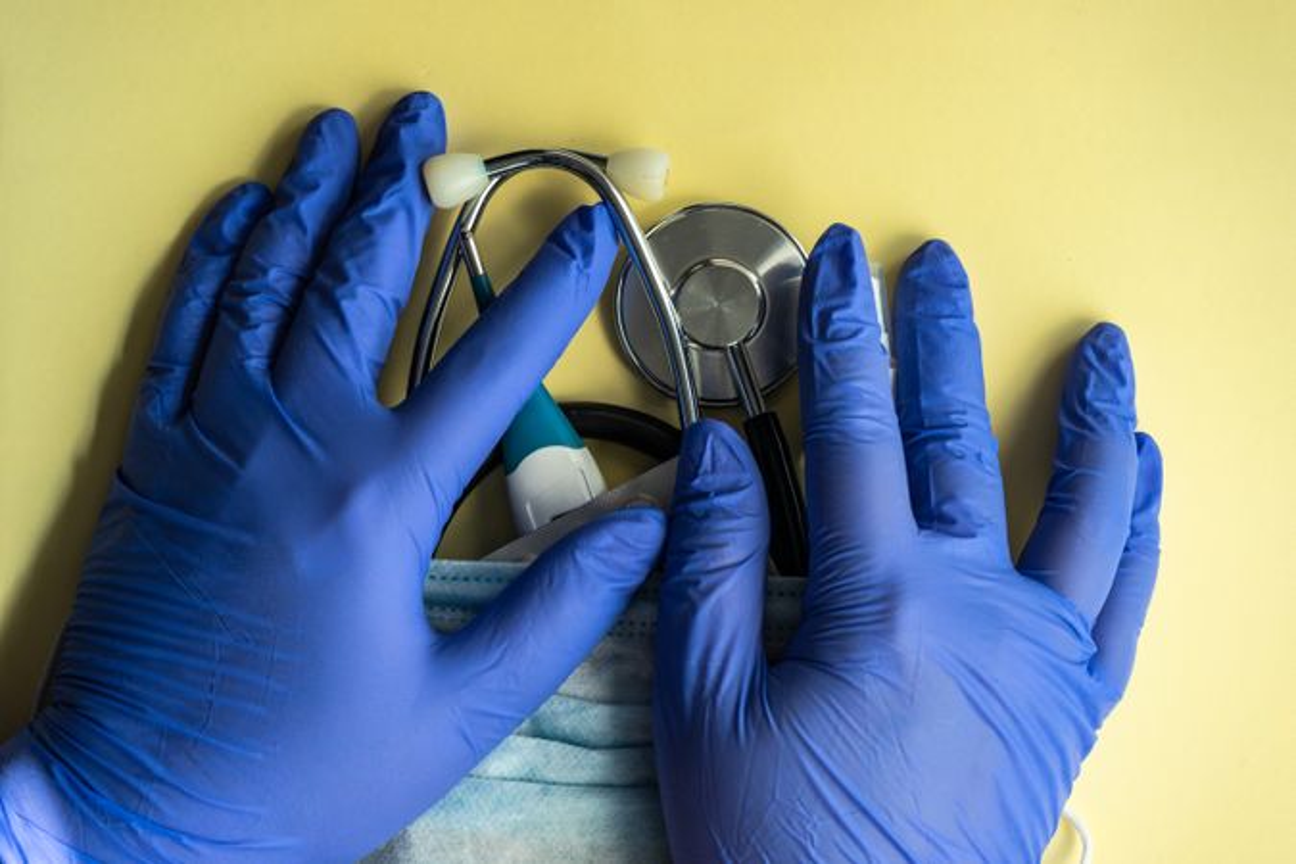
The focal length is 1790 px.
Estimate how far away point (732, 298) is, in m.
0.41
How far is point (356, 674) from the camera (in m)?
0.37
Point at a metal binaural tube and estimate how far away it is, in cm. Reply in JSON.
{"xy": [624, 231], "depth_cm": 39.0}
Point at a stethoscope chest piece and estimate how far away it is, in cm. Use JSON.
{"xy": [717, 298], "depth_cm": 40.6}
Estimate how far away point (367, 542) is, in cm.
36.8
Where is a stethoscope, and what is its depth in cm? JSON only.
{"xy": [663, 312], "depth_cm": 38.6}
